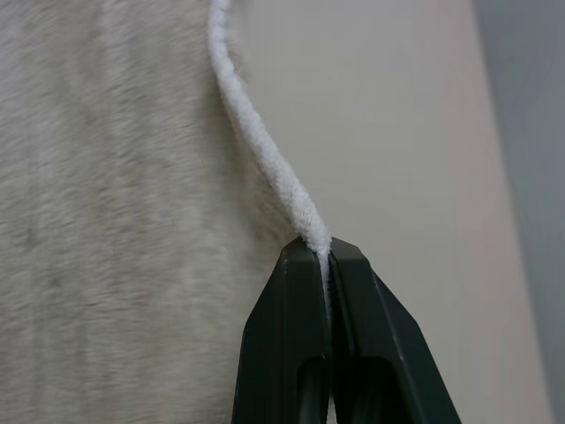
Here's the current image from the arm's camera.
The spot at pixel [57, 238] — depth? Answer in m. 0.093m.
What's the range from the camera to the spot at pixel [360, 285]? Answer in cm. 7.0cm.
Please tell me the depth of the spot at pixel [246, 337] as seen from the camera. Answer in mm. 64mm.
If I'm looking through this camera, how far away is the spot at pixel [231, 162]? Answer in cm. 10.5cm.
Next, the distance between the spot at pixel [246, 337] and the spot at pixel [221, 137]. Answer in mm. 63mm.
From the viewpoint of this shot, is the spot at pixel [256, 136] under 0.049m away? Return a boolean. False
